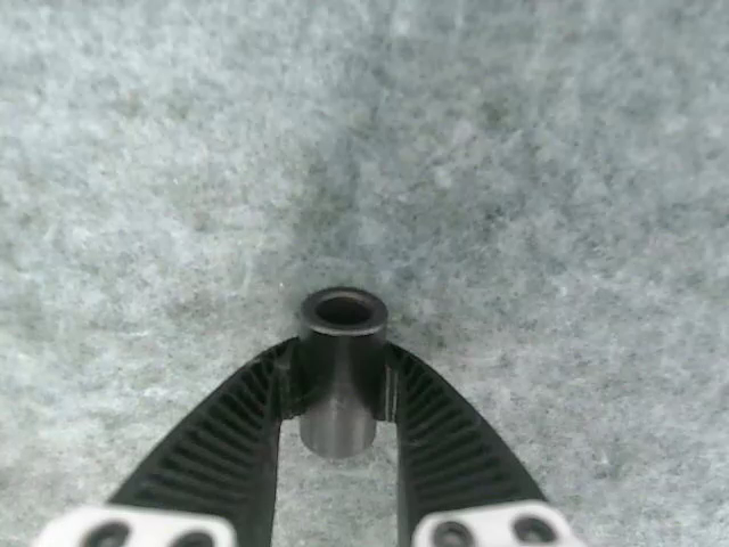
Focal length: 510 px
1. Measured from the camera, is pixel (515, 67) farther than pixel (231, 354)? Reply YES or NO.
NO
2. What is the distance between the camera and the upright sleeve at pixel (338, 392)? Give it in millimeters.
107 mm
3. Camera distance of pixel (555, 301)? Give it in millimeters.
119 mm
